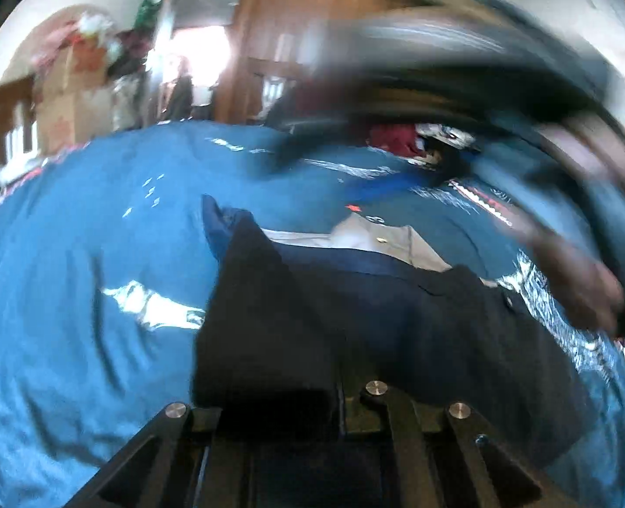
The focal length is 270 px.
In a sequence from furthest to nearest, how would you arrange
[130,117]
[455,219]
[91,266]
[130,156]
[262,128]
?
[130,117] > [262,128] > [455,219] > [130,156] > [91,266]

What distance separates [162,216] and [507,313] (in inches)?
19.15

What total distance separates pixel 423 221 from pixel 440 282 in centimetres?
26.6

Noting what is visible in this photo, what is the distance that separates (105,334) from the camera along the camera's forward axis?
0.172 meters

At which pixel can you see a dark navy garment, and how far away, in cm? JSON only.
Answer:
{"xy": [367, 318], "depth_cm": 24.1}

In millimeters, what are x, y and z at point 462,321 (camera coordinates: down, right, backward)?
(74, 165, -258)

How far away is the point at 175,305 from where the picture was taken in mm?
225

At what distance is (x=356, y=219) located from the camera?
42.7 cm

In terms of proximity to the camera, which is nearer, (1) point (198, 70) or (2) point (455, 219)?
(2) point (455, 219)

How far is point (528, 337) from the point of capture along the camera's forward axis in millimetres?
248

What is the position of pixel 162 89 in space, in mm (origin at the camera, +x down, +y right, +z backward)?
(-1392, -1267, -1685)

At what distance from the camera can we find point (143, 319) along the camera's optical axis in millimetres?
199

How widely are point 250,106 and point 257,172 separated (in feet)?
5.064

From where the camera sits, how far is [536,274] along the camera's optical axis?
442 mm

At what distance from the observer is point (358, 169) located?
80.0 centimetres

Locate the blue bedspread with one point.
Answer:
(84,283)

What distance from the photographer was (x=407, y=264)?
13.27 inches

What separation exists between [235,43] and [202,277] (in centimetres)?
207.5

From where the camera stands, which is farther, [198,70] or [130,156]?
[198,70]
